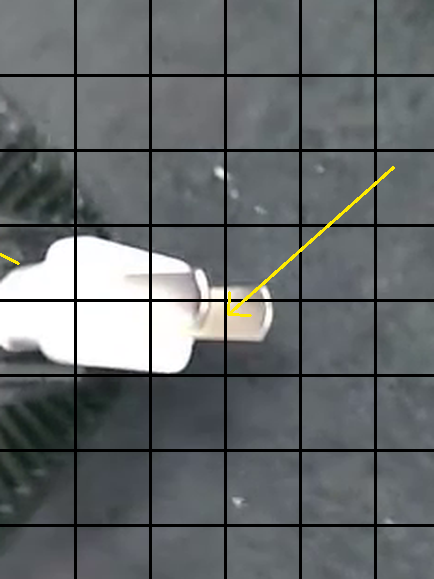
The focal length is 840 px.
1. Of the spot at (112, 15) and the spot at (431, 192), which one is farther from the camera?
the spot at (112, 15)
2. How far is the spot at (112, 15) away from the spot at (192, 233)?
0.037 meters
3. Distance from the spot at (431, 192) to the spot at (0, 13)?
0.078 meters
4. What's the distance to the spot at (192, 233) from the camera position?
0.120 meters
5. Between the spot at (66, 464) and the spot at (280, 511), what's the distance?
0.029 meters
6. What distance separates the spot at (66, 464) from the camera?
0.112 meters
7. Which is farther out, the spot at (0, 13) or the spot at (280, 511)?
the spot at (0, 13)
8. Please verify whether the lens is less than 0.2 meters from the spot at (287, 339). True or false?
true
